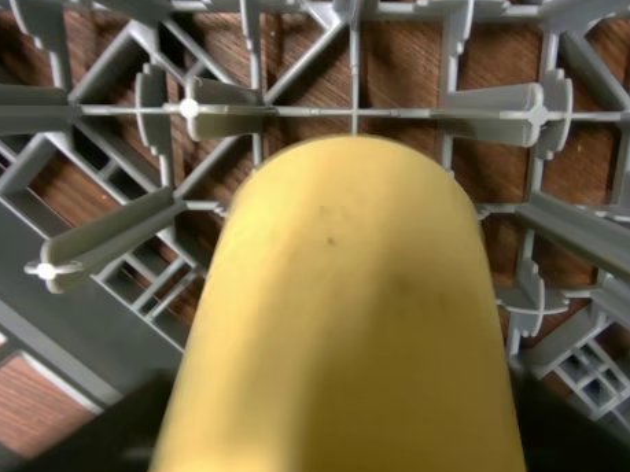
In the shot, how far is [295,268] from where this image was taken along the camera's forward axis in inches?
3.22

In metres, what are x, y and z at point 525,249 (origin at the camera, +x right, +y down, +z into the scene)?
(0.087, 0.005, 0.179)

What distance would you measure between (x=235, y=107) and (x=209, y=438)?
0.099 m

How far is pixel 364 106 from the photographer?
18.1 centimetres

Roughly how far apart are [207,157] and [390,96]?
3.02 inches

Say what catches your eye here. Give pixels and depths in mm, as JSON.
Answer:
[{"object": "grey rack", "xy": [567, 110], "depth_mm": 145}, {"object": "dull-yellow cup", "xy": [346, 317], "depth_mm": 74}]

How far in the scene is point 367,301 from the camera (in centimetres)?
7.6

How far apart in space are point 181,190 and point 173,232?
0.018m

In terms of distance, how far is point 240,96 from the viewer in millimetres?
152

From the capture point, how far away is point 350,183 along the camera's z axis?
0.304 feet

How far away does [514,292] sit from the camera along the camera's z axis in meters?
0.182

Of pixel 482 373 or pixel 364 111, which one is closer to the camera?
pixel 482 373

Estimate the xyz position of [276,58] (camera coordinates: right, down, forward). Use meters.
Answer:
(-0.015, -0.070, 0.177)

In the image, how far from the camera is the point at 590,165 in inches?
7.12

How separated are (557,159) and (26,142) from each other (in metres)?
0.219

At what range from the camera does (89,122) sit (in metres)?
0.178

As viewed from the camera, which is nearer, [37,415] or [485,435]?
[485,435]

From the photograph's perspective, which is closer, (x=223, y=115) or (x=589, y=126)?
(x=223, y=115)
